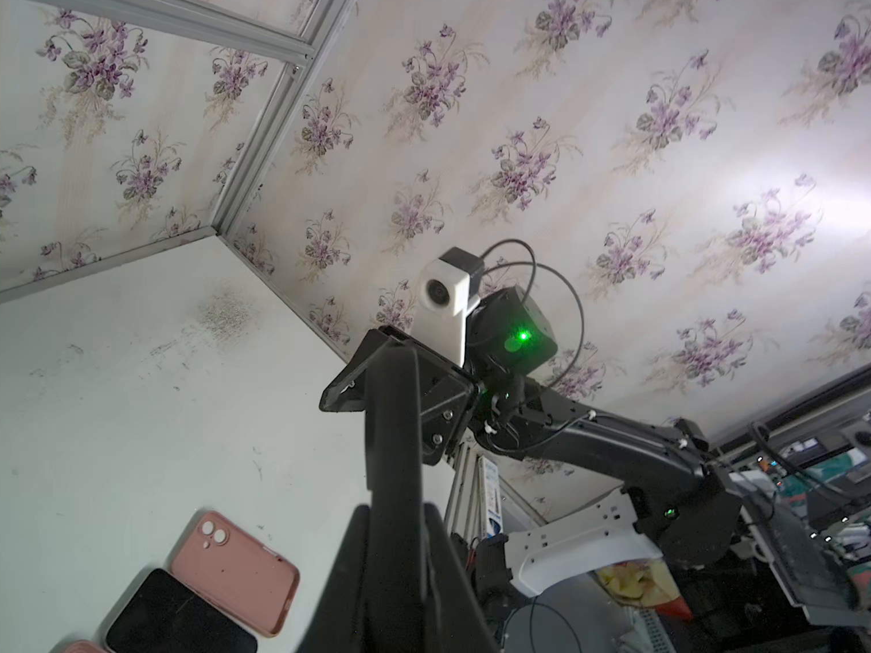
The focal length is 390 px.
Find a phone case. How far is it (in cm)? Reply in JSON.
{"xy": [227, 565], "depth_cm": 47.3}
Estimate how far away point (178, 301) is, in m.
0.666
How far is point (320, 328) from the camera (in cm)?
93.9
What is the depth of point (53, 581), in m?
0.377
